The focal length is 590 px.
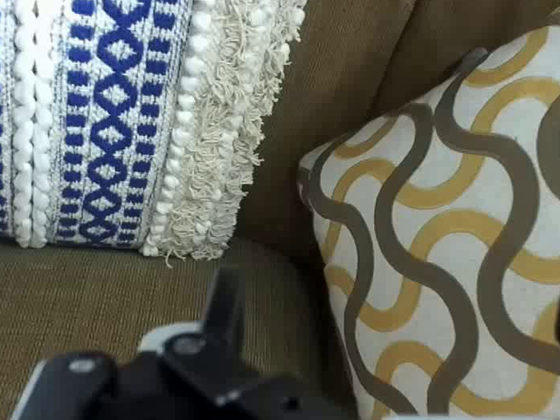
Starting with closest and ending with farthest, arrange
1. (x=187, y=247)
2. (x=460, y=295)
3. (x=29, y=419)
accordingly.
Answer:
1. (x=29, y=419)
2. (x=460, y=295)
3. (x=187, y=247)

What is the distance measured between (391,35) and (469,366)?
1.318 feet

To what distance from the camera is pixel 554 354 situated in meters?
0.44

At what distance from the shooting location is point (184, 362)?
110 millimetres

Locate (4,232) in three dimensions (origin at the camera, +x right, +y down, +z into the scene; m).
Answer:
(-0.303, 0.025, 0.650)

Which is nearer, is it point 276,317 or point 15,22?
point 15,22

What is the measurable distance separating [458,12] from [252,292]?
42.1 cm

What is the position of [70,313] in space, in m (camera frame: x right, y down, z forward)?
(-0.225, 0.112, 0.632)

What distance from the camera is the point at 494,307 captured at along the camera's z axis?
47.9cm

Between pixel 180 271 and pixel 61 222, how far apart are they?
0.15m

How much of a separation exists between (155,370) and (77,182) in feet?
1.73

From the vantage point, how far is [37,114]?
1.802 feet

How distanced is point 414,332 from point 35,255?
1.399ft

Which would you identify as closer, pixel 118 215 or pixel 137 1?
pixel 137 1

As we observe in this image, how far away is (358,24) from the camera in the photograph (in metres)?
0.68

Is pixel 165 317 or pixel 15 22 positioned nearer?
pixel 15 22

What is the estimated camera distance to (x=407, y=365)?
534 millimetres

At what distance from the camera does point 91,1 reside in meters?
0.51

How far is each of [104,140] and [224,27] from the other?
6.41 inches

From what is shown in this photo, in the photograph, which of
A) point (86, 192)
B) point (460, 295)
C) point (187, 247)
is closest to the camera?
point (460, 295)

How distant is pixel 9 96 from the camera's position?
21.08 inches

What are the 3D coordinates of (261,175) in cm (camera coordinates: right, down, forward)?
(-2.4, -4.5, 76.3)

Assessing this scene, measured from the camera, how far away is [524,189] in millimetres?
479
